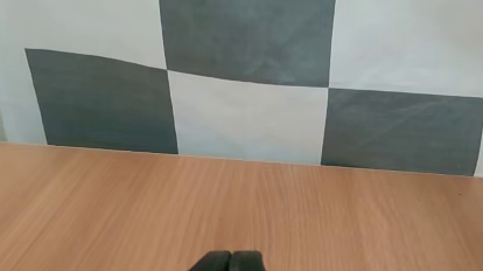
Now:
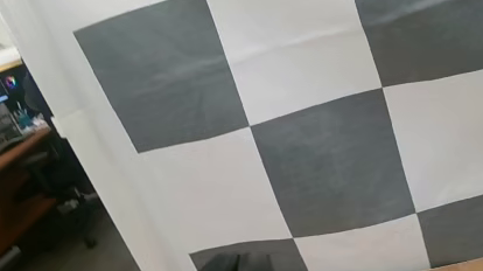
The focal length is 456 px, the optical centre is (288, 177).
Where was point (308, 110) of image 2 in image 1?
out of view
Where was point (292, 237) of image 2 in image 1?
[166, 69]
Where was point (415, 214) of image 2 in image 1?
[327, 89]
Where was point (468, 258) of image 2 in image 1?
[366, 165]
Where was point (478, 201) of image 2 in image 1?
[403, 99]
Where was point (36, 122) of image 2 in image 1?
out of view
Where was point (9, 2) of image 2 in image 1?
out of view
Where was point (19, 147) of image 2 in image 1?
out of view
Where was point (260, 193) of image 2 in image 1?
out of view
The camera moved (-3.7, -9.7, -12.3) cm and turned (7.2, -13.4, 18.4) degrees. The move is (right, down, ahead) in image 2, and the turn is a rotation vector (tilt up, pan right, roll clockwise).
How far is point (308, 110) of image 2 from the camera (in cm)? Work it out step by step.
In image 1: out of view, so can't triangulate
Depth ≈ 50.6 cm
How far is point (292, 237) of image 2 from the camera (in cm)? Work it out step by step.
In image 1: (166, 69)
Lens distortion: small
Corrected for the turn = (166, 69) rotated by (-7.2, 13.4, -18.4) degrees = (258, 155)
Shift in y = 155 - 237 = -82 px
Pixels from centre = 155 - 177 = -22 px
Depth = (focal length × move down - pixels from centre × move ahead) / shift = (456 × (-9.7) - (-22) × (-12.3)) / (-82) = (-4423.2 - 270.6) / (-82) = -4693.8 / (-82) = 57.2 cm
